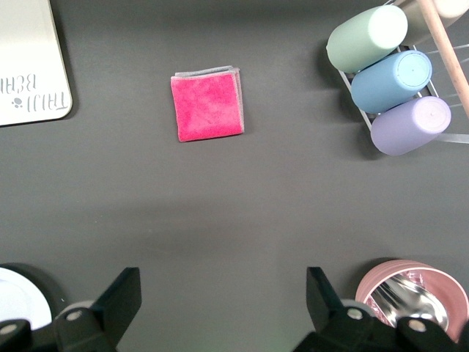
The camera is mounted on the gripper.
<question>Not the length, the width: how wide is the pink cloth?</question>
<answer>11.9 centimeters</answer>
